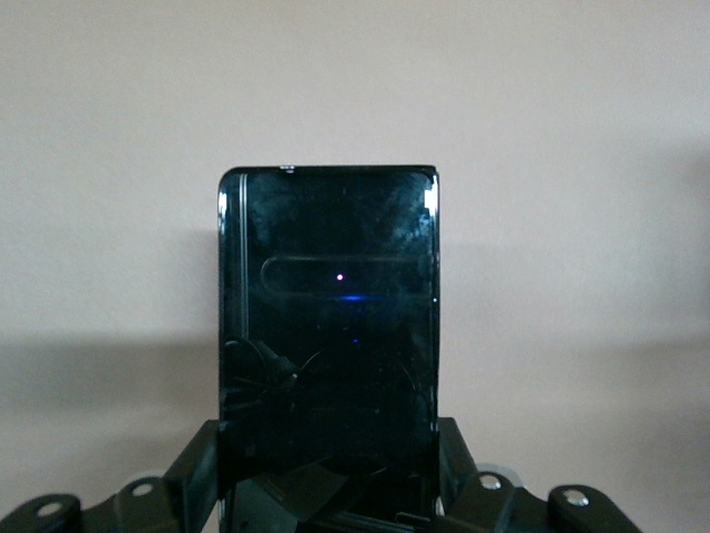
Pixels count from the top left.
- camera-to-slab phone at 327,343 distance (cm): 13.7
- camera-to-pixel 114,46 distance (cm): 20.8
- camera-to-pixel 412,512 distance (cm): 13.7
